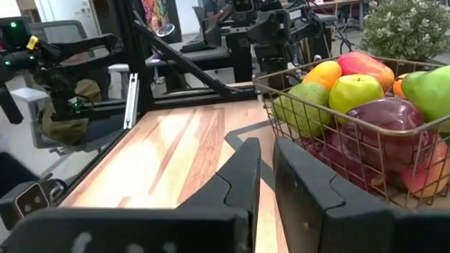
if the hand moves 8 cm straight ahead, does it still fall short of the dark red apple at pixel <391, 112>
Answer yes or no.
yes
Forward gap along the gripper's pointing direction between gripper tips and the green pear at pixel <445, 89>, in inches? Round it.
8 in
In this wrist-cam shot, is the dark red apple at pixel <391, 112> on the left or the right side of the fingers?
right
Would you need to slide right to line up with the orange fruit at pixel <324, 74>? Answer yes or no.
yes
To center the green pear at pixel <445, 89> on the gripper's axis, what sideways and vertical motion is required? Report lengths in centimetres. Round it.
right: 20 cm, down: 4 cm
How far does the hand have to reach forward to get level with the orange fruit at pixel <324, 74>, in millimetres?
310 mm
